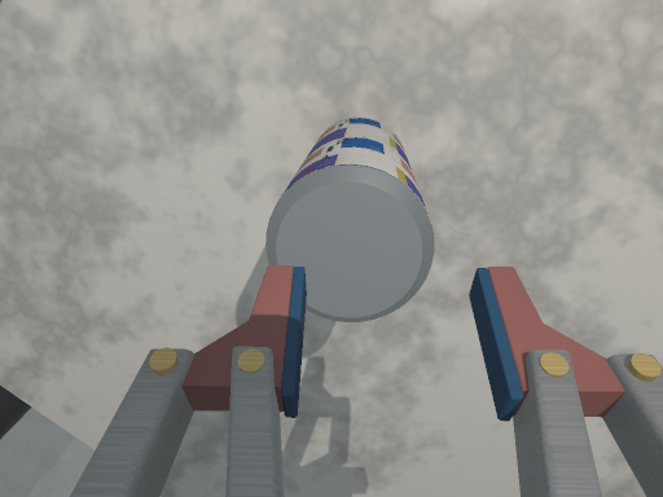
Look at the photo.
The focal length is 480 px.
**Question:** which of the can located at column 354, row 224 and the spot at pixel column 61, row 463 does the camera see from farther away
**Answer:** spot at pixel column 61, row 463

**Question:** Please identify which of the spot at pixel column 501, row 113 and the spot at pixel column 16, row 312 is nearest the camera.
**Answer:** spot at pixel column 501, row 113

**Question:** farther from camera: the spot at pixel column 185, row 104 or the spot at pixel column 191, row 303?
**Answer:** spot at pixel column 191, row 303

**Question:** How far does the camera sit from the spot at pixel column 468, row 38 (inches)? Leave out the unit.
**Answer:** 9.6

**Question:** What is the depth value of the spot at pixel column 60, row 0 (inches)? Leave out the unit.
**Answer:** 9.9

